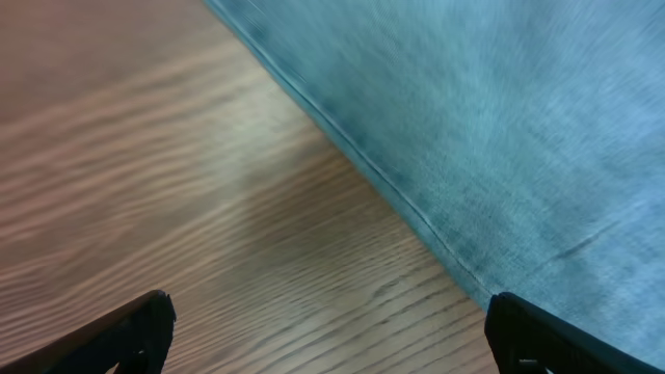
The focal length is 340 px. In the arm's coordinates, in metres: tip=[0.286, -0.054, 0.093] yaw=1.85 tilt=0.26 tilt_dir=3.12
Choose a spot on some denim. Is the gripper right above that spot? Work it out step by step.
Denim: at (485, 102)
Where the gripper would land: (316, 216)
Offset right in the picture: about 0.092 m
Offset up in the picture: about 0.064 m
Picture right, in the arm's axes = (cos(yaw), sin(yaw)) = (cos(1.85), sin(1.85)) = (-0.276, 0.961)
Picture up, in the arm's axes = (-sin(yaw), cos(yaw)) = (-0.961, -0.276)
Move = offset right * picture right + offset up * picture up = 0.092 * (-0.276, 0.961) + 0.064 * (-0.961, -0.276) = (-0.087, 0.071) m
Goal = tip + move = (0.286, -0.054) + (-0.087, 0.071) = (0.199, 0.017) m
Distance to move = sqrt((-0.087)^2 + 0.071^2) = 0.112 m
Lined up (within 0.02 m)? 0.112 >= 0.02, so no
